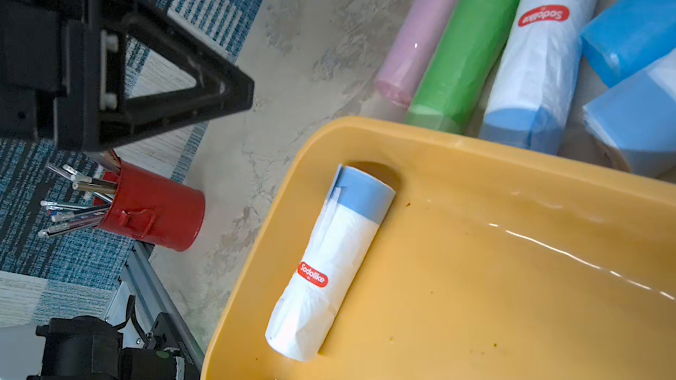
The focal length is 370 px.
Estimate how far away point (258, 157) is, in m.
0.478
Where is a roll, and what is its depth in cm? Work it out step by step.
Location: (327, 263)
Edges: (286, 356), (369, 175)
Size in the image = sqrt((369 - 286)**2 + (356 - 175)**2) = 199 px
Real size ~ 14.7 cm
Distance = focal length * real size / size in the image = 370 * 14.7 / 199 = 27.3 cm
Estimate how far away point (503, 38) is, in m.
0.264
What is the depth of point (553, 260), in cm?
21.7
